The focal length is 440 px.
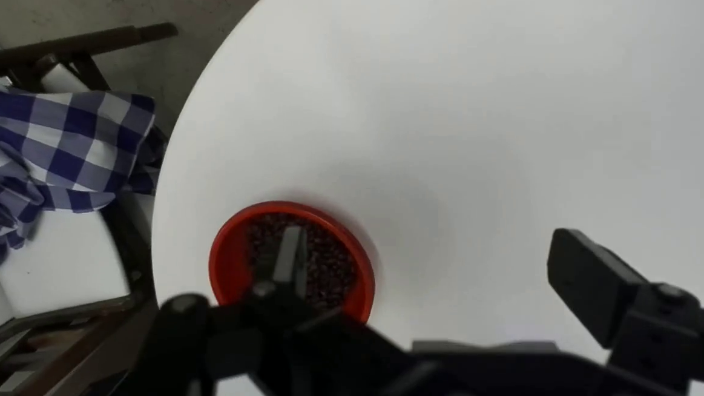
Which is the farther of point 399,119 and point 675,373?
point 399,119

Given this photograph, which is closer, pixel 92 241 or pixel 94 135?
pixel 94 135

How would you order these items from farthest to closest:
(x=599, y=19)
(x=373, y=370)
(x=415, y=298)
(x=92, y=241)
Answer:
(x=92, y=241) → (x=415, y=298) → (x=599, y=19) → (x=373, y=370)

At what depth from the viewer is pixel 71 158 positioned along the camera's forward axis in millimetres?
717

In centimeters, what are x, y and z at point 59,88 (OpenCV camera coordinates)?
(-56.4, -21.1, 84.4)

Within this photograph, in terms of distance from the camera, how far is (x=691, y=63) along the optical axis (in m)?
0.339

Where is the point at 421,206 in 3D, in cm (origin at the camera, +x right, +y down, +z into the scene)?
(6.8, 0.8, 43.6)

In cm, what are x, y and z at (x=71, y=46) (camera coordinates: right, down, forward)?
(-57.1, -30.8, 89.2)

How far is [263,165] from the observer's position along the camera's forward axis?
0.462 meters

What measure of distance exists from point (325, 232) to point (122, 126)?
52.2cm

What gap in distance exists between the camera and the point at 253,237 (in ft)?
1.509

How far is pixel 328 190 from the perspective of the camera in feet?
1.494

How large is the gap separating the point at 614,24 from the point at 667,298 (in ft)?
0.983

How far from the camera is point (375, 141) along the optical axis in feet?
1.388

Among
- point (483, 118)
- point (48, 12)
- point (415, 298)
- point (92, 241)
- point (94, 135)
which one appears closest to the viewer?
point (483, 118)

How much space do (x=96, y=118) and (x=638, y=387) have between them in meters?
0.812

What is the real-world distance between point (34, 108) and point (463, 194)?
648 millimetres

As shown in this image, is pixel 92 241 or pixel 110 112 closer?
pixel 110 112

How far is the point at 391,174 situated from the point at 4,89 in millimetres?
625

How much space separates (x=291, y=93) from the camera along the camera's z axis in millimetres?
423

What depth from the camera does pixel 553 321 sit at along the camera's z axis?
0.449m

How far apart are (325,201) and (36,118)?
1.686 feet

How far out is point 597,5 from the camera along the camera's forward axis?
0.338 m
